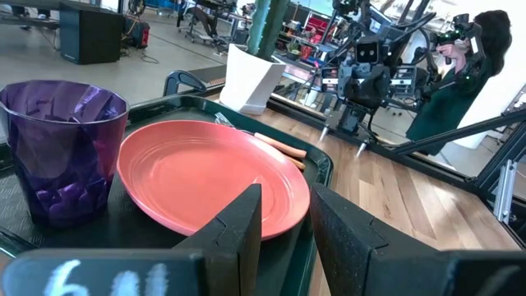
How much further along its pointing direction must the tool tip go to reach the level of the cup at pixel (85, 108)? (in cm) No need to be exact.
Answer:
16 centimeters
How much further along its pointing direction must the tool tip go to reach the level of the plate at pixel (191, 163)? (in cm) No need to be exact.
Answer:
26 centimeters
How much further along its pointing direction must the tool tip go to reach the level of the tray at pixel (123, 228)? (in cm) No need to be exact.
Answer:
12 centimeters
is the cup at pixel (85, 108) left of the jaws
Answer:
yes
Is the tray at pixel (123, 228) positioned to the left or right of the gripper in this frame?
Answer:
left
Lateral shift needed to align the end effector with the plate at pixel (191, 163)? (in cm) No need to be exact.
Answer:
left 12 centimeters
